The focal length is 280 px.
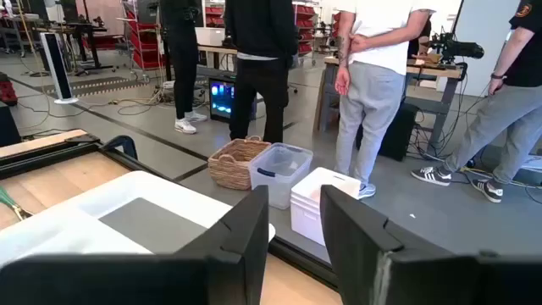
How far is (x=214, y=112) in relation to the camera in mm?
3592

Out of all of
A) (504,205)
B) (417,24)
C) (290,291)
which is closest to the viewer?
(290,291)

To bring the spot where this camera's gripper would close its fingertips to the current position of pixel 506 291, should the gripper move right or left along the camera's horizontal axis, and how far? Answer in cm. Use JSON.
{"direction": "right", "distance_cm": 2.0}

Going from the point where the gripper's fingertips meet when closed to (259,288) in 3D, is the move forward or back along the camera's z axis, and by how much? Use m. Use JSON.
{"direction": "back", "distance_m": 0.030}

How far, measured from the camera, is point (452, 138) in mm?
3314

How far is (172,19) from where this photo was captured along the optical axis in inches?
104.29

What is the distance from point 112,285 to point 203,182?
2198 mm

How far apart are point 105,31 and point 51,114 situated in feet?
7.391

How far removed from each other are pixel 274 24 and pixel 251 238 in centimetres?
181.6

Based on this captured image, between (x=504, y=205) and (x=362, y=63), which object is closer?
(x=362, y=63)

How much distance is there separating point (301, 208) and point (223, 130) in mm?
1863

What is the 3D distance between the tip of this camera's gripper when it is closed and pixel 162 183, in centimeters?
42.0

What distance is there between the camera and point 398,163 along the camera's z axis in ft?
9.127

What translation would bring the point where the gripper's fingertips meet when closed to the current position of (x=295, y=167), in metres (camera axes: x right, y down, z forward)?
(0.188, 0.102, 2.086)

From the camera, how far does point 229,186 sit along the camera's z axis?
6.812 feet

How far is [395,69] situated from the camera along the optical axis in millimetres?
1607

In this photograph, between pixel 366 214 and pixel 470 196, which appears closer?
pixel 366 214

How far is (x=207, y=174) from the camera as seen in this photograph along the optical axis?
2.286 m

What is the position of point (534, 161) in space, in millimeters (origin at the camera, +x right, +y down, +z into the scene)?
(2480, 87, 2548)

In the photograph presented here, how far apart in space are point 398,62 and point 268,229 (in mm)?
1765

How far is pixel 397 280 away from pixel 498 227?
2.552 meters

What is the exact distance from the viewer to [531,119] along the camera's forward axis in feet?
6.545

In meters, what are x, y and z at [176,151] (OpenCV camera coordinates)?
(-0.903, -0.009, 2.649)

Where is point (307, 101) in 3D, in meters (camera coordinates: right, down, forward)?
(0.628, -0.849, 4.587)

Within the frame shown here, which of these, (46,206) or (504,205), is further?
(504,205)

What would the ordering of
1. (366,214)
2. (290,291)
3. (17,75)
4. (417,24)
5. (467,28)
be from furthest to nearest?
(17,75), (467,28), (417,24), (290,291), (366,214)

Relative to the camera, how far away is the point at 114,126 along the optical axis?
3.181 metres
